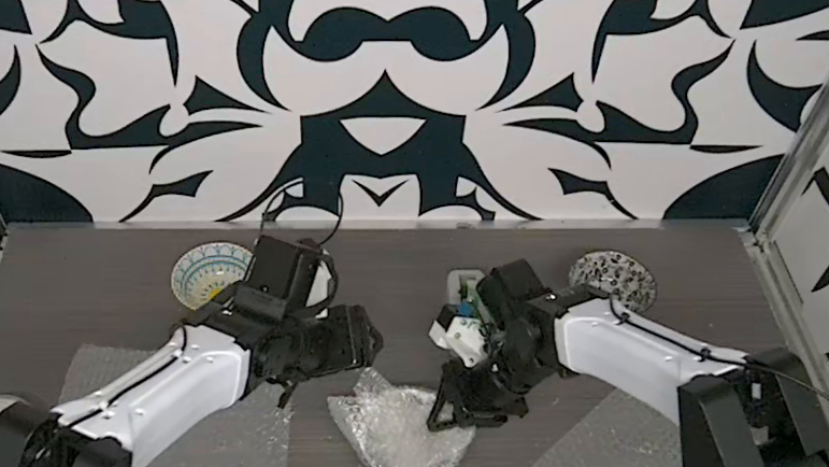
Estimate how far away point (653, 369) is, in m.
0.630
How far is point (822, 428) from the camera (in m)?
0.574
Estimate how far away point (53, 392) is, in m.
1.036
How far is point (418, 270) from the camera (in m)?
1.115
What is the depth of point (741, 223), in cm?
127.0
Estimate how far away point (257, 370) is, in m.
0.695
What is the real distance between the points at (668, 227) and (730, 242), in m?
0.091
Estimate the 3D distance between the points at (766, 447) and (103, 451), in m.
0.464
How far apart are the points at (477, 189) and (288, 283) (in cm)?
56.9
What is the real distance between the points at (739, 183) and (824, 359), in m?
0.282
